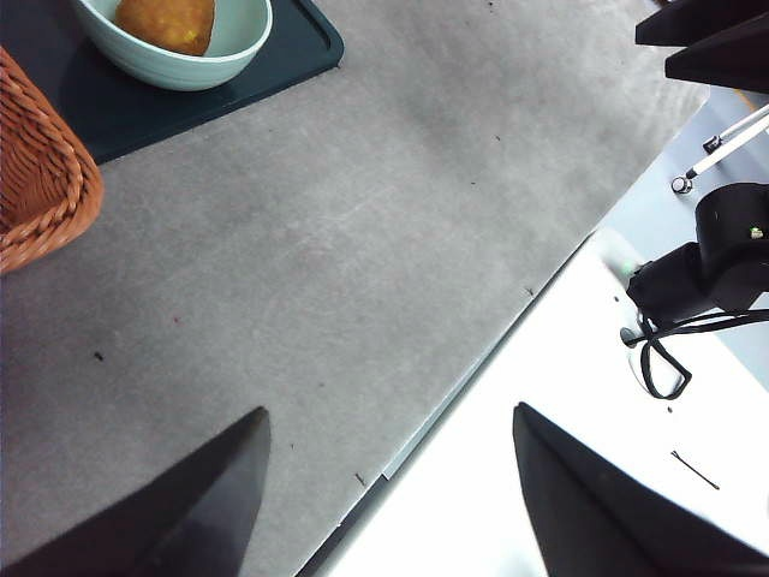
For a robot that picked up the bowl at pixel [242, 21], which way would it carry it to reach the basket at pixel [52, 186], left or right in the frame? left
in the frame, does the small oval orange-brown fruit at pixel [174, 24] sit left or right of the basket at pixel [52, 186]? right
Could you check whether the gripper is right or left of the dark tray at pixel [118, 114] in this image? right
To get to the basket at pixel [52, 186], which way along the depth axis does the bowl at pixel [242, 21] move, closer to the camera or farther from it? closer
